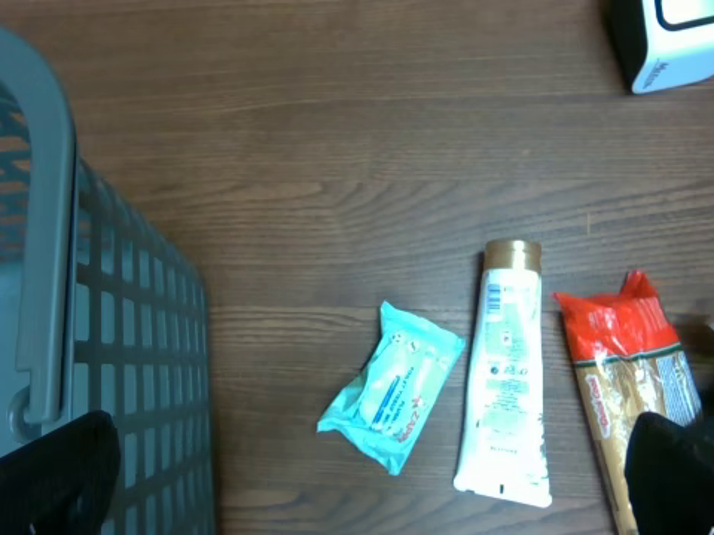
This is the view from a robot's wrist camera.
For the spot at (394, 140) versus the spot at (472, 474), closer to the camera is the spot at (472, 474).
Seen from the camera, the spot at (100, 150) lies at a depth of 50.5 centimetres.
Along the camera's viewing axis, the spot at (490, 31) is 49.6 centimetres out.
The distance between the camera and the spot at (653, 348) comes out to 37.5 centimetres.
From the viewpoint of this photo, the spot at (461, 176) is 46.6 centimetres away.
